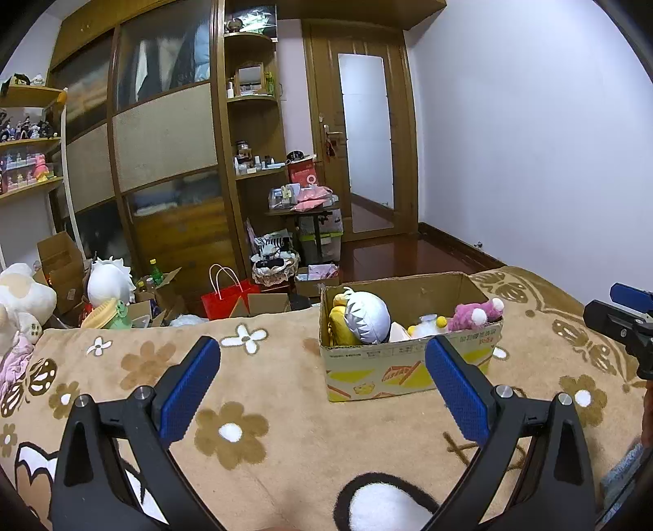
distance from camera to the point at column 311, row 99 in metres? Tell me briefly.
It's roughly 1.63 m from the lens.
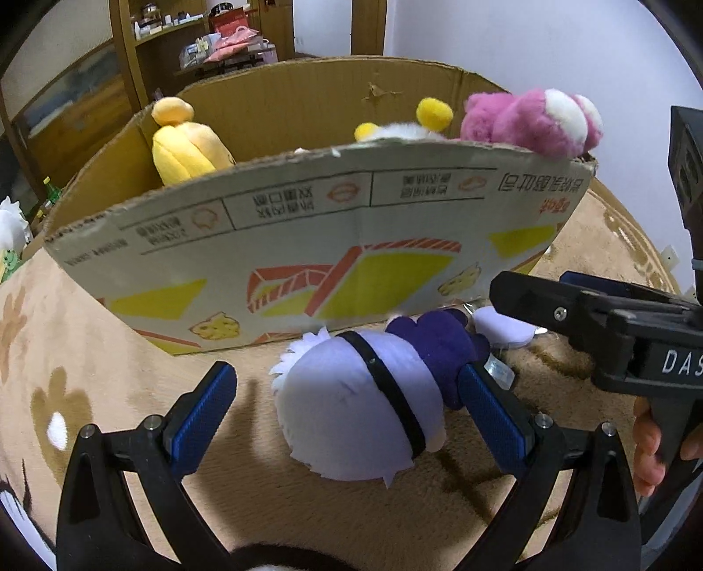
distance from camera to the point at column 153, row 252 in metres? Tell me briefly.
It's roughly 0.07 m from the lens.
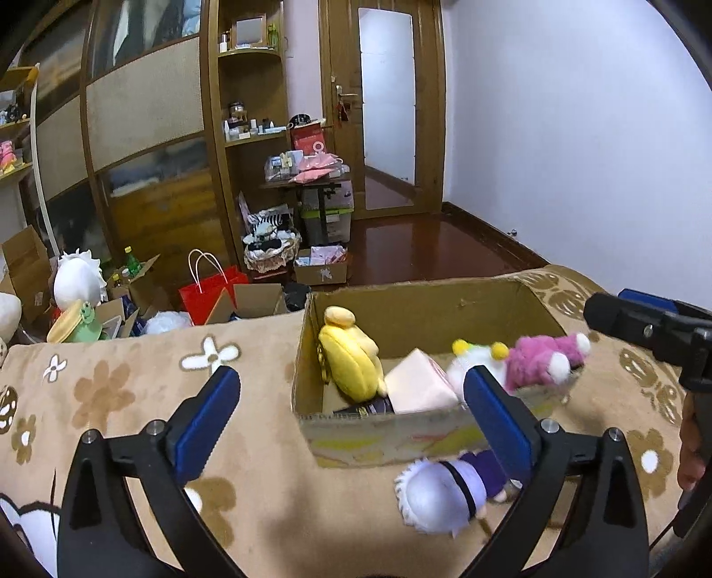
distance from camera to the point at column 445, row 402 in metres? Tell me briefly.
It's roughly 0.21 m from the lens.
